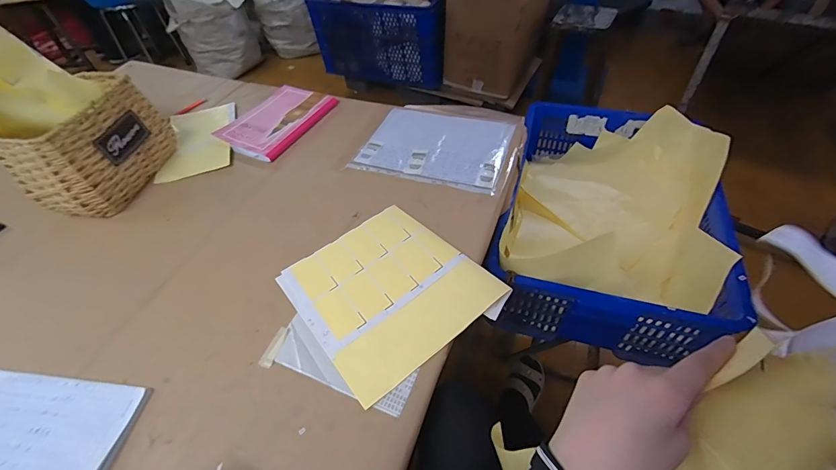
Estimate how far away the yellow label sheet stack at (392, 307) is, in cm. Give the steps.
Endpoints: (354, 398), (498, 278)
Real size ~ 28.9 cm
Size in the image = sqrt((498 - 354)**2 + (398 - 278)**2) = 187 px
Focal length ~ 380 px
Distance = focal length * real size / size in the image = 380 * 28.9 / 187 = 58.7 cm
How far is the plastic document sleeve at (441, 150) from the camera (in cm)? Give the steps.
Endpoints: (347, 166), (515, 125)
Real size ~ 37.3 cm
Size in the image = sqrt((515 - 347)**2 + (166 - 125)**2) = 173 px
Distance = focal length * real size / size in the image = 380 * 37.3 / 173 = 81.9 cm
